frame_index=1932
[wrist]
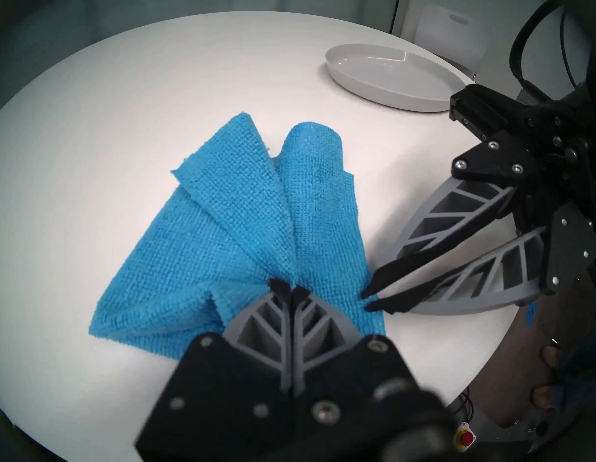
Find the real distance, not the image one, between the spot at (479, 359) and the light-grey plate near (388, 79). ~33.1 centimetres
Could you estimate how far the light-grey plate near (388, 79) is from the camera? ~29.9 centimetres
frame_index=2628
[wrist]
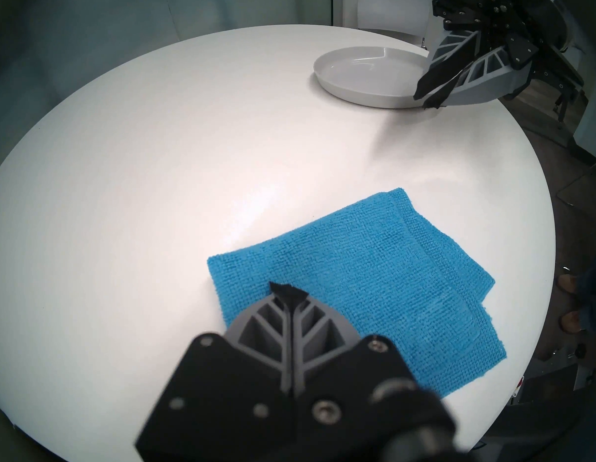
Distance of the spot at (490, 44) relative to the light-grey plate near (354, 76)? ~20.1 centimetres
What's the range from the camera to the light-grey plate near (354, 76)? ~32.2 centimetres
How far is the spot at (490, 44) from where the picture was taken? ~15.0 centimetres
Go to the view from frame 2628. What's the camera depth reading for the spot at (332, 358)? ~6.9 centimetres
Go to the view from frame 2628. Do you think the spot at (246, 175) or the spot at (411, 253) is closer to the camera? the spot at (411, 253)
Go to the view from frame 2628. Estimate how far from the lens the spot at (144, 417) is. ~10.8 centimetres
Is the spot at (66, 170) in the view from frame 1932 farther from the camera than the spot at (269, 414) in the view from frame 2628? yep
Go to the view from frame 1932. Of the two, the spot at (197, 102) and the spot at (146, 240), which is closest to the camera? the spot at (146, 240)
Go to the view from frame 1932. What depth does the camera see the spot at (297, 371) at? ~6.5 centimetres
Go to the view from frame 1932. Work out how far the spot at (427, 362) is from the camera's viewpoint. ~10.4 centimetres
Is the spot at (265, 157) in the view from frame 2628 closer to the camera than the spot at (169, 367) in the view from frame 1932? nope
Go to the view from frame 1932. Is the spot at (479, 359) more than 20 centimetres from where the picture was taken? nope
